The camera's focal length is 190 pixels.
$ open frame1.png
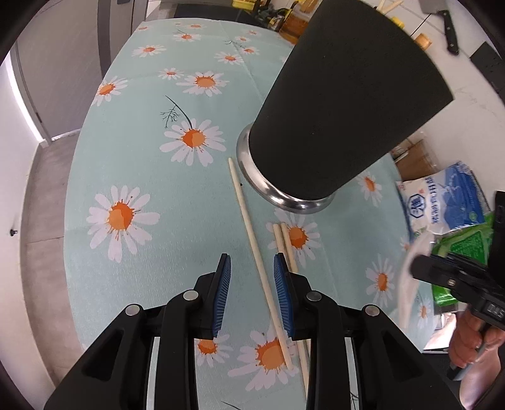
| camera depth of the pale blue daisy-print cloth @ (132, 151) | 14 centimeters |
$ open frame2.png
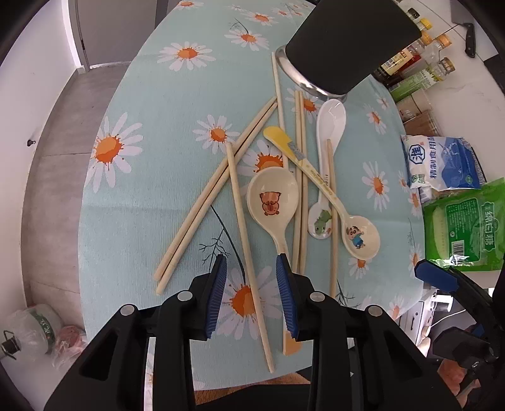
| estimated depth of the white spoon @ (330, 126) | 17 centimeters |
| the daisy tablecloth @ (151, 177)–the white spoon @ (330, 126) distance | 17 centimeters |
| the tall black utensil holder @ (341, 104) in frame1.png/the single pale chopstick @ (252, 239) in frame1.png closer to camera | The tall black utensil holder |
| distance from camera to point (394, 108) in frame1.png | 7 centimeters |
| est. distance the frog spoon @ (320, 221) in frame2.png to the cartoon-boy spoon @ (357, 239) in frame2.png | 5 centimeters |
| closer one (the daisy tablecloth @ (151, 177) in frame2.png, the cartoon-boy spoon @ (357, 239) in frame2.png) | The daisy tablecloth |
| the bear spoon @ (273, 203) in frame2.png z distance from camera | 15 centimeters |
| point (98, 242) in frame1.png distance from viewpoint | 11 centimeters |
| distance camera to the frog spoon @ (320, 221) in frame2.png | 16 centimeters |
